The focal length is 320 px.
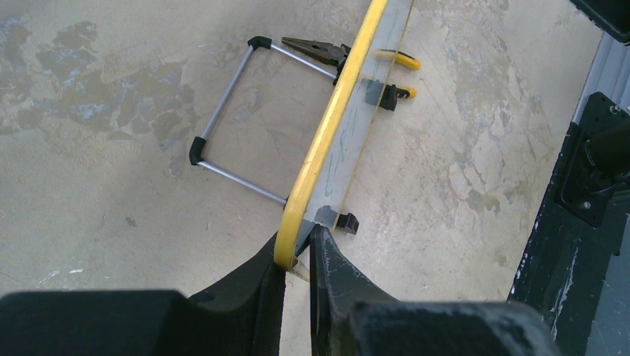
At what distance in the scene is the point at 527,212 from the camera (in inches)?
15.40

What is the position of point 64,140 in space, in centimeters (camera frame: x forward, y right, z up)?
(27.0, -21.9, 3.5)

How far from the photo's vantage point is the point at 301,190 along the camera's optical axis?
95 millimetres

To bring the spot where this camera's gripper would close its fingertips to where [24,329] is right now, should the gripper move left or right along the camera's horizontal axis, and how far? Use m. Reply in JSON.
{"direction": "left", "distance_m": 0.021}

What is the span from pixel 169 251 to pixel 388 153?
23.8cm

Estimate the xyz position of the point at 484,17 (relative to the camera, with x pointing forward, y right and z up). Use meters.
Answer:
(0.445, 0.232, 0.231)

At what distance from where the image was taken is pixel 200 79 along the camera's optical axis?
0.31m

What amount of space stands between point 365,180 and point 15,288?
30.7cm

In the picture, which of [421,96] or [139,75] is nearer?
[139,75]

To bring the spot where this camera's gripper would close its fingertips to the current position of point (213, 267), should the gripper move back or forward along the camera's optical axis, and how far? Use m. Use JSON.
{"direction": "forward", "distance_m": 0.133}

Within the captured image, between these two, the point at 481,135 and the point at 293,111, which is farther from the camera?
the point at 481,135

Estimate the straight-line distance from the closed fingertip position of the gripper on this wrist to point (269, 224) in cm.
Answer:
16.0

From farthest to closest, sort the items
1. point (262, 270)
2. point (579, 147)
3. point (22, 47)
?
1. point (579, 147)
2. point (22, 47)
3. point (262, 270)

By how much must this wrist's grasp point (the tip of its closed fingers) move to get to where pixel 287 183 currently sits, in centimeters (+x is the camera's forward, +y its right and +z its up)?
(16.8, -2.4, 2.2)

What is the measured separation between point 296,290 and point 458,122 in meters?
0.28

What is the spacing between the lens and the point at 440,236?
35.1cm

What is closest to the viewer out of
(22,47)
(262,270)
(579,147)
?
(262,270)

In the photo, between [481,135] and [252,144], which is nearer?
[252,144]

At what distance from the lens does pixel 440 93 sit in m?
0.39

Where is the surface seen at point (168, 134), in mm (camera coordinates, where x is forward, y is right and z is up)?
(295, -141, 43)

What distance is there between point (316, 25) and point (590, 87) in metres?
0.42

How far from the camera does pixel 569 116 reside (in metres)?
0.45

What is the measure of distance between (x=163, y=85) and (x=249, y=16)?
12.1cm

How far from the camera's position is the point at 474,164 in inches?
15.13

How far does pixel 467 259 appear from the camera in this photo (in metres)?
0.35

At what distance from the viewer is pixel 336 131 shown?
0.10m
